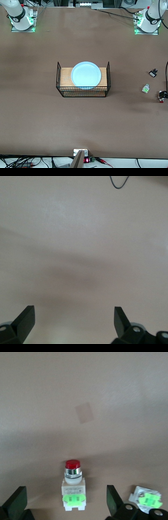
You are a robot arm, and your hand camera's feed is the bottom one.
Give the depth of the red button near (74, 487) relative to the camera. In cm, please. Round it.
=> 21 cm
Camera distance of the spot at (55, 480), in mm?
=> 231 mm
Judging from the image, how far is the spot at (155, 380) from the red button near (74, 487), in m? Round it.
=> 0.21 m
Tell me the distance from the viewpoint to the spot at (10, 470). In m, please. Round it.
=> 0.22 m
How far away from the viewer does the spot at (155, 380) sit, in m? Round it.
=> 0.22 m
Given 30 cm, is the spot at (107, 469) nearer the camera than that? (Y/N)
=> Y
